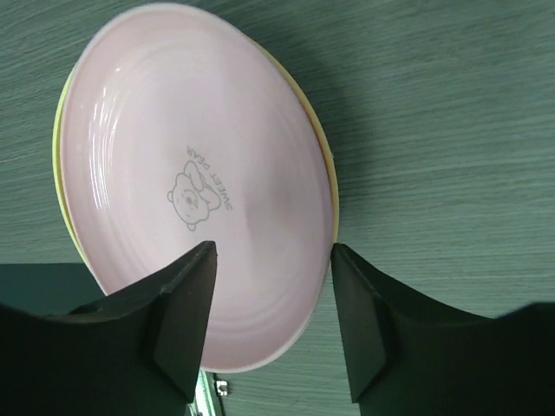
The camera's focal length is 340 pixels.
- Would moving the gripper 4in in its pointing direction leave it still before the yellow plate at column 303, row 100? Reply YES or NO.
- NO.
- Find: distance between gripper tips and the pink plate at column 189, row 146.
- 8.0cm.
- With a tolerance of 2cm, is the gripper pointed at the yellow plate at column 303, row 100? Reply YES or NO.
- NO.
